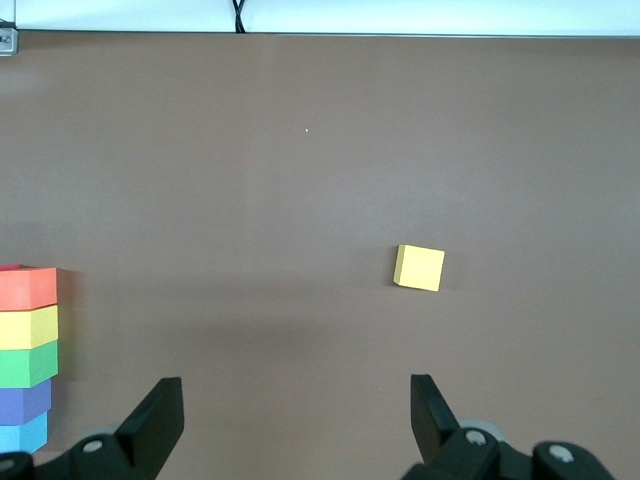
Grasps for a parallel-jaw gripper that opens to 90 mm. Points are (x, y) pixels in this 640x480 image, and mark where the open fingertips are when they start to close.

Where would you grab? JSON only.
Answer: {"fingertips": [[416, 290], [418, 244]]}

